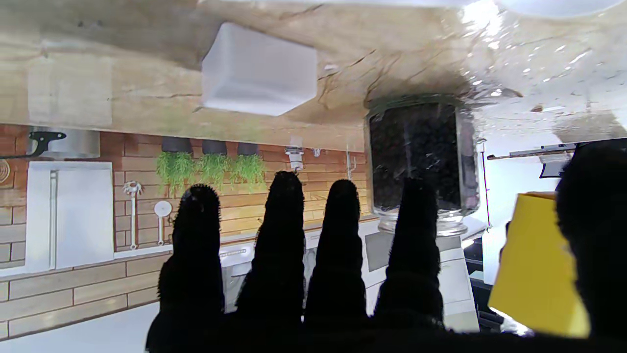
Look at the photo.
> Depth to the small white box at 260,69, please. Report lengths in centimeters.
About 14.7 cm from the camera.
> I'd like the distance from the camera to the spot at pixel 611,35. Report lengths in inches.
Somewhere near 6.3 in.
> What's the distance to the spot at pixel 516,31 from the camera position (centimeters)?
Around 15.4 cm.
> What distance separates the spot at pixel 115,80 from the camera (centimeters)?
Maybe 20.8 cm.
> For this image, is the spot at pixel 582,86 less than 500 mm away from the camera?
Yes
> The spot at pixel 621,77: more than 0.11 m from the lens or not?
Yes
